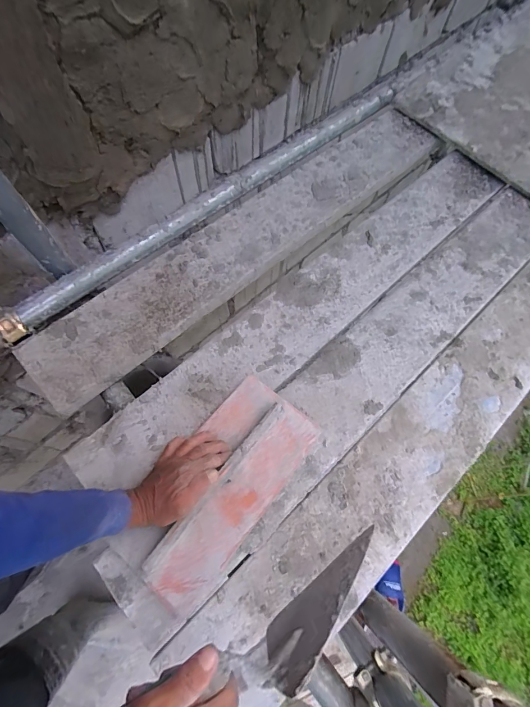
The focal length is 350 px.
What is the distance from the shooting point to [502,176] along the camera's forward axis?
808mm

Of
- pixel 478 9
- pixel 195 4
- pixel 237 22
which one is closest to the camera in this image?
pixel 195 4

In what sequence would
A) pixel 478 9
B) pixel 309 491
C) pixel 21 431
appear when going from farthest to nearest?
pixel 478 9 > pixel 21 431 > pixel 309 491

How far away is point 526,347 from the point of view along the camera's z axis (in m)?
0.667

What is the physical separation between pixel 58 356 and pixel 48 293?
4.64 inches

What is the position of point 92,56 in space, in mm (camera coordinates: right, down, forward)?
(-284, -491, 579)

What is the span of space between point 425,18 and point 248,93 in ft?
2.761

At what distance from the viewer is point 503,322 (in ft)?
2.246

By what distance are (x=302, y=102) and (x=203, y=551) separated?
3.926 ft

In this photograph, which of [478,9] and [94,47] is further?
[478,9]

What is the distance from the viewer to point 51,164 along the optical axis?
627mm

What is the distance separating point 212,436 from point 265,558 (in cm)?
19.3

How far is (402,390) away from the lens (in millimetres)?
620

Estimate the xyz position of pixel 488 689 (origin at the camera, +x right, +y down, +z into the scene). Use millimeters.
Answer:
(192, 288, 301)

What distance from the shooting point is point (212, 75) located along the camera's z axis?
30.07 inches

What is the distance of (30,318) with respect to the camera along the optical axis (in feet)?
2.000

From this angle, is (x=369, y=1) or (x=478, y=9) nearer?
(x=369, y=1)

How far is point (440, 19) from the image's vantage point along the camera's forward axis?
4.200 ft

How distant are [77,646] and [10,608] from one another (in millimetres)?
314

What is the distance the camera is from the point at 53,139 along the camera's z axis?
60.2 centimetres

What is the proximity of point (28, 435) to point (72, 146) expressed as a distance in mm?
1011

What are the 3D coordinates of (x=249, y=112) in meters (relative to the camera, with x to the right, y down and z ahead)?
(-0.041, -0.634, 0.921)

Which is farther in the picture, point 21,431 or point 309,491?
point 21,431
